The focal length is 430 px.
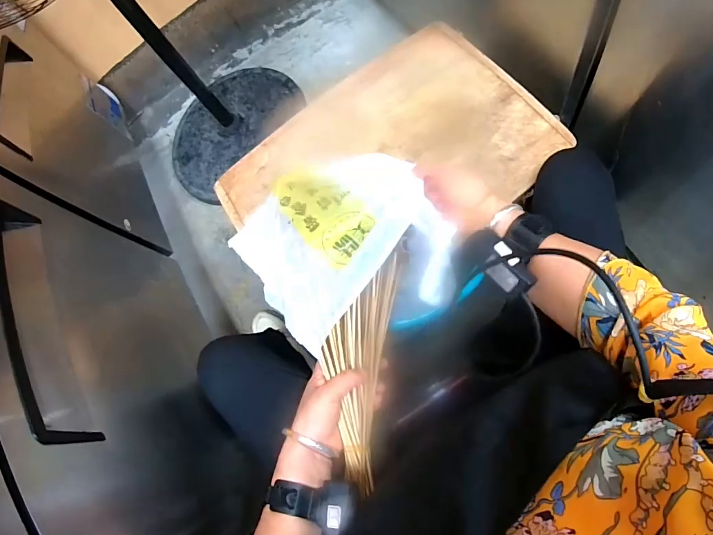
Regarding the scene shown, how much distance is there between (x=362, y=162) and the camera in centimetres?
54.2

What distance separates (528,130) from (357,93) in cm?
28.3

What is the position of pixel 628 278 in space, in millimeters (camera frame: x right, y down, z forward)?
(223, 13, 301)

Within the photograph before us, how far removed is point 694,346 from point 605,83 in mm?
488

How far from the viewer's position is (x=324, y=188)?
0.50 m

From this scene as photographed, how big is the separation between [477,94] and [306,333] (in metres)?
0.44

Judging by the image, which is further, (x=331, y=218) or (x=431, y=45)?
(x=431, y=45)

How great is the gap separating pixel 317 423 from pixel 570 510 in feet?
0.95

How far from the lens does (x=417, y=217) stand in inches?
17.85

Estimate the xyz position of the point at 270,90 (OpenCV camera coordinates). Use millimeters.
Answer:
(-257, -495, 1122)

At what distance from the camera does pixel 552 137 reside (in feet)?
1.85

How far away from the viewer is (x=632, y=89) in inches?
20.17

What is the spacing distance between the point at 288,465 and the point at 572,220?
16.88 inches

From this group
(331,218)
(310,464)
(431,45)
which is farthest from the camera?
(431,45)

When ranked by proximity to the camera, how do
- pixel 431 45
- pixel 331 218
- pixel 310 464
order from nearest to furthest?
pixel 310 464, pixel 331 218, pixel 431 45

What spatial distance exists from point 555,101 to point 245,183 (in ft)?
1.77

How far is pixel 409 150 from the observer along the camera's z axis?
2.013 feet

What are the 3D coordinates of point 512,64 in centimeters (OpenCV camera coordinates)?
(28.7, -38.3, 69.7)

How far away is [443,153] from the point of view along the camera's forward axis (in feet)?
1.98

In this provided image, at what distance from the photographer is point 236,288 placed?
108.7cm

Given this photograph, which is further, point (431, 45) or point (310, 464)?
point (431, 45)

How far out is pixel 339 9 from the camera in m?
1.21
